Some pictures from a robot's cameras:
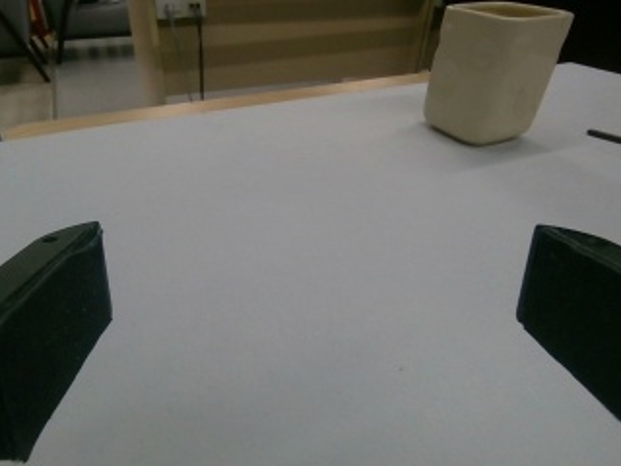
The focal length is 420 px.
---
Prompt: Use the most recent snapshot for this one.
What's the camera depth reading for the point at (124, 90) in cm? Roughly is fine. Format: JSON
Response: {"result_cm": 261}

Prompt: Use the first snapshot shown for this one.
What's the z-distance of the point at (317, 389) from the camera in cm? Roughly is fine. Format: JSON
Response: {"result_cm": 18}

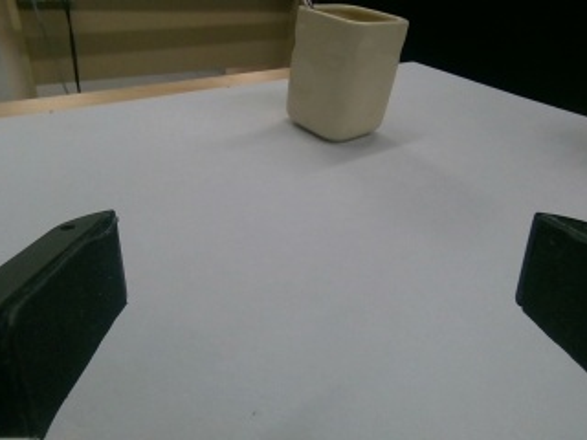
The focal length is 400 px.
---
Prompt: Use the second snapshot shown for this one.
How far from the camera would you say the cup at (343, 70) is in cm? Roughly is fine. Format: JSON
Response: {"result_cm": 34}

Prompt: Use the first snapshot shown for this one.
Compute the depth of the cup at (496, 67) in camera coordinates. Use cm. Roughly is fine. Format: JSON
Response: {"result_cm": 36}

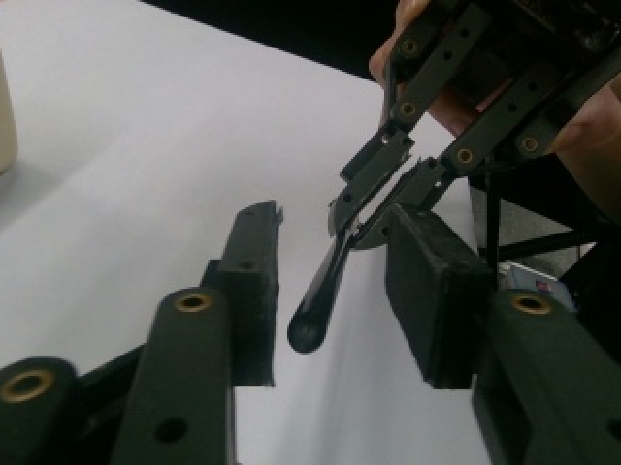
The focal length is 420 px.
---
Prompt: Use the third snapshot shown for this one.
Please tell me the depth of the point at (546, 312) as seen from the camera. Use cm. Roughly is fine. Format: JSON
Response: {"result_cm": 7}

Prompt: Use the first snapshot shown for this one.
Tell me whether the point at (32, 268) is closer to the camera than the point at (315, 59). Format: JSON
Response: {"result": true}

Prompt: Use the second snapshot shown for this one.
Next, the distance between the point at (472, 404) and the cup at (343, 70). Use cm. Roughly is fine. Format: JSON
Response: {"result_cm": 27}

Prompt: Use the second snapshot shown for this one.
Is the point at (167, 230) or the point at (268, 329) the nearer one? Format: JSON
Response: {"result": "point at (268, 329)"}

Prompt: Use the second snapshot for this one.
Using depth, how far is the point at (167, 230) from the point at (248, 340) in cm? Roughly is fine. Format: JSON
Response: {"result_cm": 10}

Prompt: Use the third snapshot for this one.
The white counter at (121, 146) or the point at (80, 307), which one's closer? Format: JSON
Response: {"result": "point at (80, 307)"}

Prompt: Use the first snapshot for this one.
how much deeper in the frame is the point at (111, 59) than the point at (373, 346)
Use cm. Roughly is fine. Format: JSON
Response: {"result_cm": 301}

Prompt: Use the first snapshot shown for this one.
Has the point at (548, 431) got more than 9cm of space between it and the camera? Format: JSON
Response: {"result": true}

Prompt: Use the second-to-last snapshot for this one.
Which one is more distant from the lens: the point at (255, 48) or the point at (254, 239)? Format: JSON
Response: {"result": "point at (255, 48)"}

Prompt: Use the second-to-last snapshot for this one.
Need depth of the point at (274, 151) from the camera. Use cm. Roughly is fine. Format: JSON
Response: {"result_cm": 36}

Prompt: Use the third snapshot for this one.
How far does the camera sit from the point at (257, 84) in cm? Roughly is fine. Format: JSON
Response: {"result_cm": 42}

